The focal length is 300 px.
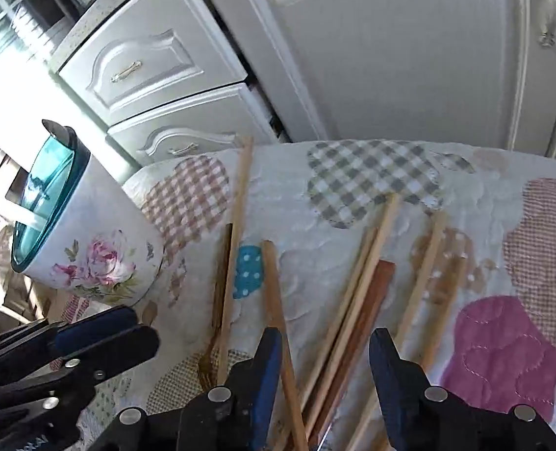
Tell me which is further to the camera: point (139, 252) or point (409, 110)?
point (409, 110)

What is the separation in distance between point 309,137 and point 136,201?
0.313 m

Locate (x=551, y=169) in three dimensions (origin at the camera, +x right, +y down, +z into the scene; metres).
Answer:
(0.198, -0.051, 0.153)

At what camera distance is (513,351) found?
0.115 m

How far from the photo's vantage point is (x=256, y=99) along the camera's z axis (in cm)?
46.0

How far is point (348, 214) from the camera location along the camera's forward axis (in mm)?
207

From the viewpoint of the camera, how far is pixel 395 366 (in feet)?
0.275

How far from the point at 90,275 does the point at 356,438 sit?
0.716 ft

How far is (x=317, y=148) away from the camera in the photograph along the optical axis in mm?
255

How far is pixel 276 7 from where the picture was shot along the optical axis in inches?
12.41

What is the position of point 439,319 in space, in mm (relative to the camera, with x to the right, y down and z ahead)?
(89, 51, 145)

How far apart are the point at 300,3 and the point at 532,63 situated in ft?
0.940

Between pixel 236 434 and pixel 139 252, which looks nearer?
pixel 236 434

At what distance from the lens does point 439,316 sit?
145mm

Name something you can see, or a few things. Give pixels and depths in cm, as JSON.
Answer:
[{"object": "holder", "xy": [91, 251], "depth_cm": 19.7}]

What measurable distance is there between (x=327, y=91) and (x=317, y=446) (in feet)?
1.421

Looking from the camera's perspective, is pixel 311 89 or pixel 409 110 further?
pixel 311 89

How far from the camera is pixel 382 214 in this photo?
19.6 cm
